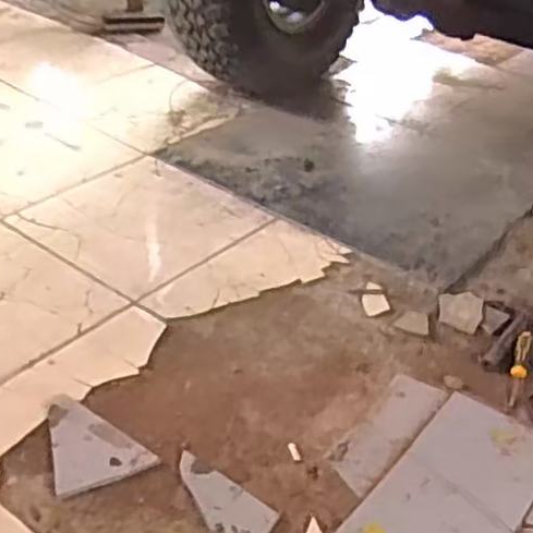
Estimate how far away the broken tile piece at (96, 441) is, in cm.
105.4
